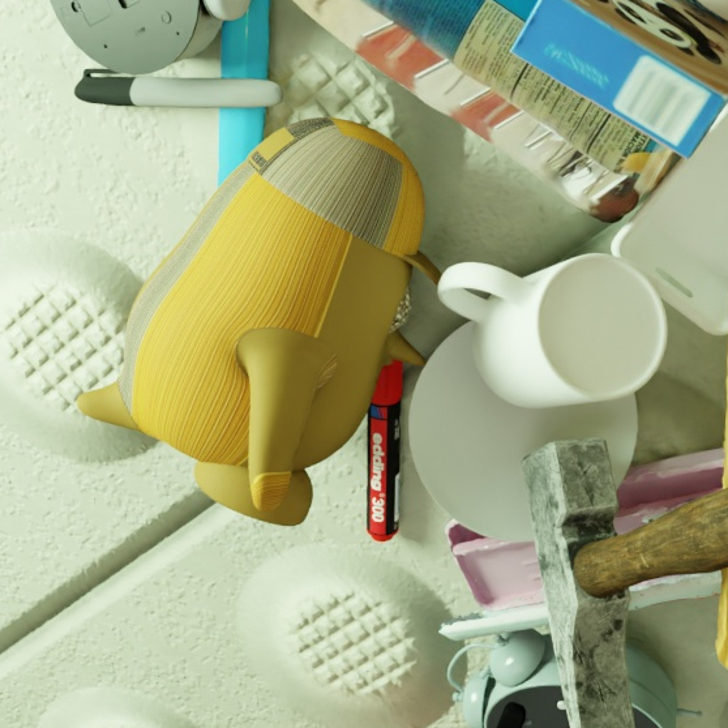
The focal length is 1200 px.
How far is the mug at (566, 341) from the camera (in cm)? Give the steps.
Edges: (448, 308), (657, 292)
Real size across the line of sight ≈ 11.1 cm
Size in the image = sqrt((657 - 448)^2 + (308 - 292)^2) = 210 px
Distance = focal length * real size / size in the image = 1200 * 11.1 / 210 = 63.4 cm
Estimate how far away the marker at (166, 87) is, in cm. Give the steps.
Edges: (76, 85), (281, 98)
Real size across the line of sight ≈ 11.3 cm
Size in the image = sqrt((281 - 76)^2 + (98 - 85)^2) = 205 px
Distance = focal length * real size / size in the image = 1200 * 11.3 / 205 = 66.1 cm
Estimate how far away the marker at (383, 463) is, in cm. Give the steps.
Edges: (388, 363), (381, 542)
Real size across the line of sight ≈ 11.1 cm
Size in the image = sqrt((388 - 381)^2 + (542 - 363)^2) = 179 px
Distance = focal length * real size / size in the image = 1200 * 11.1 / 179 = 74.4 cm
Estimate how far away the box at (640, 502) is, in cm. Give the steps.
Edges: (446, 536), (723, 473)
Real size across the line of sight ≈ 16.8 cm
Size in the image = sqrt((723 - 446)^2 + (536 - 473)^2) = 284 px
Distance = focal length * real size / size in the image = 1200 * 16.8 / 284 = 71.0 cm
